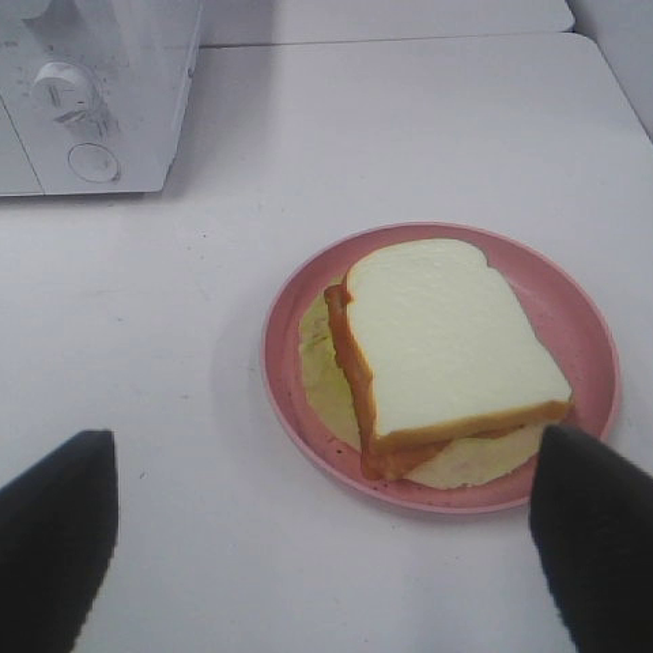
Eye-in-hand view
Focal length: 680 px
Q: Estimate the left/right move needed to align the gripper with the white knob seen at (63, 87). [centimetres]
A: left 16.0 centimetres
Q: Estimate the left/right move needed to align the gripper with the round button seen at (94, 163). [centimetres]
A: left 16.2 centimetres
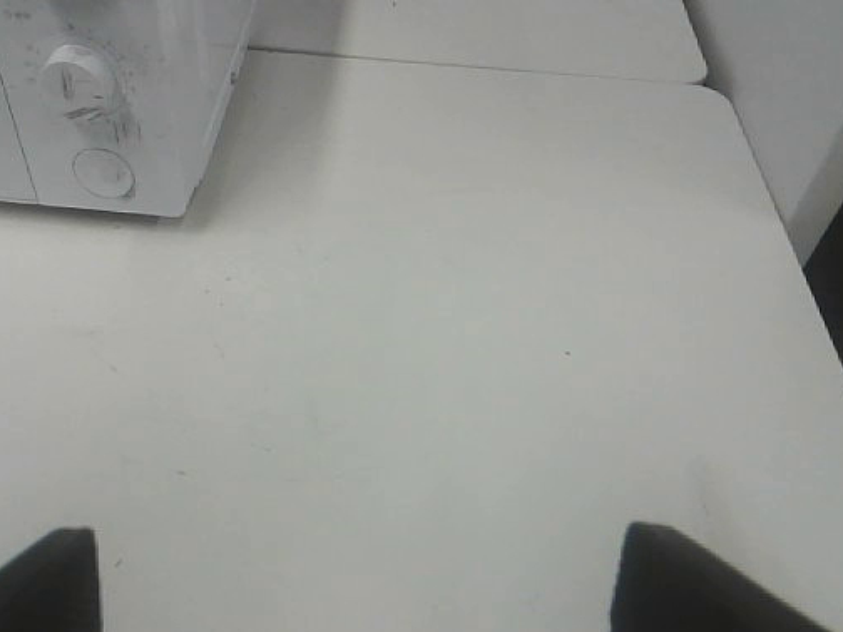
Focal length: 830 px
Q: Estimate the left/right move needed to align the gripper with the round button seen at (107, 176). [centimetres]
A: left 14.1 centimetres
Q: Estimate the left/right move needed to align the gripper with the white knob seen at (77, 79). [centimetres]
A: left 13.8 centimetres
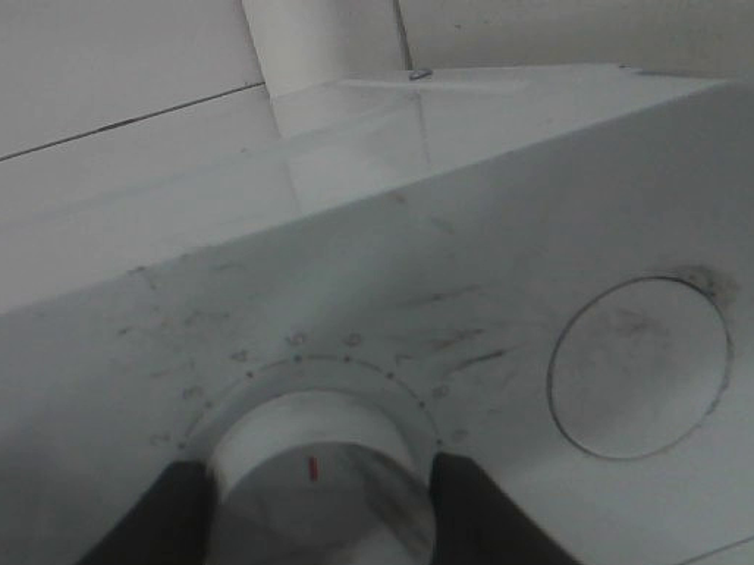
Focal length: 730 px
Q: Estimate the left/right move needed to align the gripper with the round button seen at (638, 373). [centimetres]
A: right 5.9 centimetres
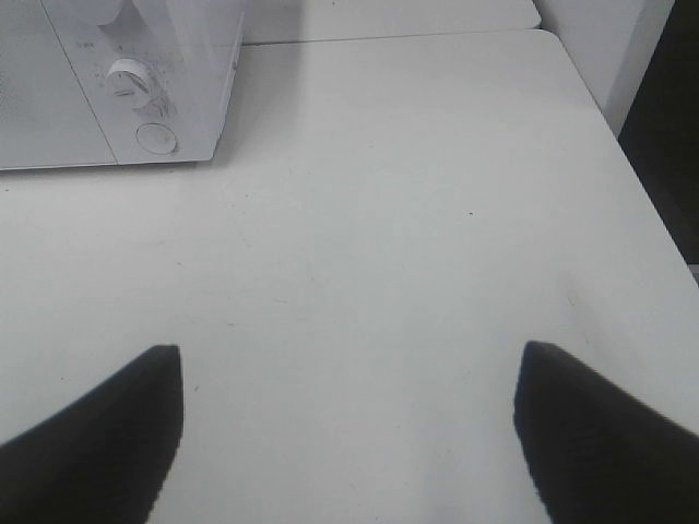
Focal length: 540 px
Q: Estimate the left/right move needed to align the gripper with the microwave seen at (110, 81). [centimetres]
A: left 18.4 centimetres
